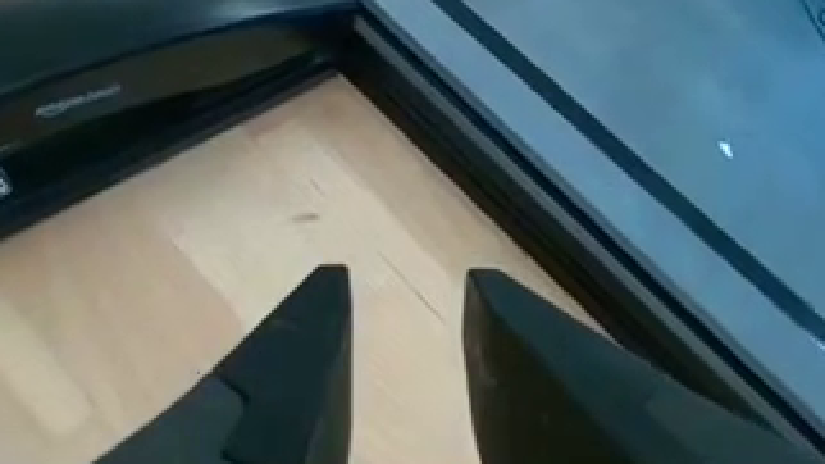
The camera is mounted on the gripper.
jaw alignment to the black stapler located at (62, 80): left 72 millimeters, then up 7 millimeters
